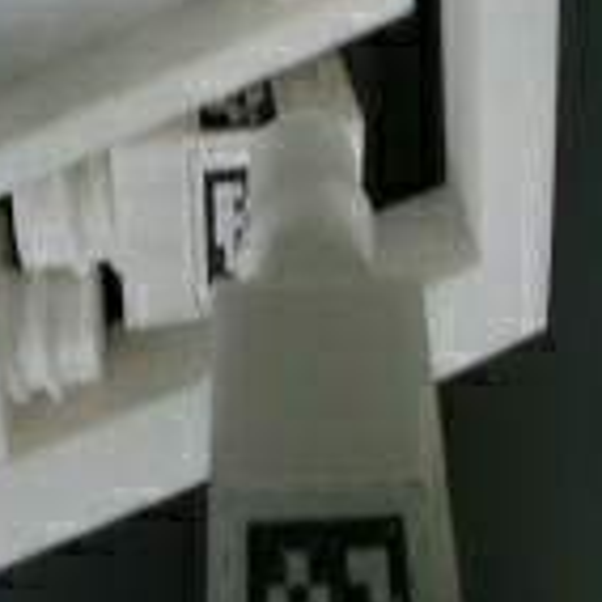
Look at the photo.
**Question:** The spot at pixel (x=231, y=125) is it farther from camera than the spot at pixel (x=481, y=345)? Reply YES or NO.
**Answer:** NO

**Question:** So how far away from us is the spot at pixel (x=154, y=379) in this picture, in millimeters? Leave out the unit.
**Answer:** 189

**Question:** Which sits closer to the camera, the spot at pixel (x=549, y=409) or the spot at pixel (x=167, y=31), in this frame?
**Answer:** spot at pixel (x=167, y=31)

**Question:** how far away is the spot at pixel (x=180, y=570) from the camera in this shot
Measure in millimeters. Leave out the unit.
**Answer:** 241

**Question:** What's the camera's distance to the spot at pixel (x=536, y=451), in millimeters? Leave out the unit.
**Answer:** 255

